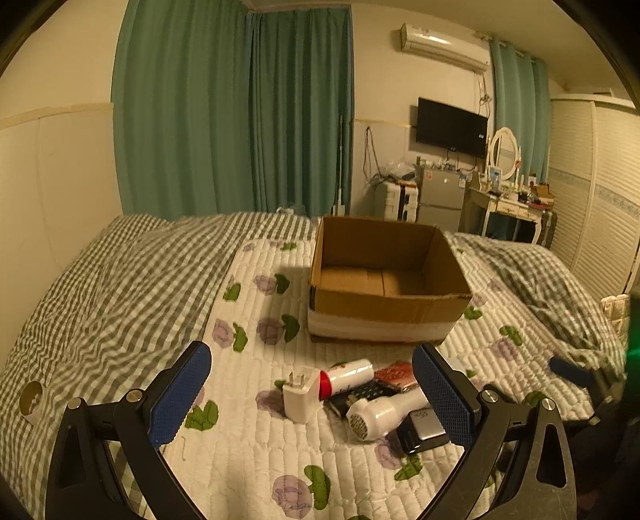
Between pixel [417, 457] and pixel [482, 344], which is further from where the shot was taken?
pixel [482, 344]
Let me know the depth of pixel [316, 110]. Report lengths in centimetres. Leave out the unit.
189.8
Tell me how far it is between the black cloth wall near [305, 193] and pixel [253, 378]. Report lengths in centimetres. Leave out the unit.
Not found
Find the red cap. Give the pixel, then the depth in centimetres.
[325, 385], 27.5 cm
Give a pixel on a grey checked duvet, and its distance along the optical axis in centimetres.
[120, 288], 31.6 cm
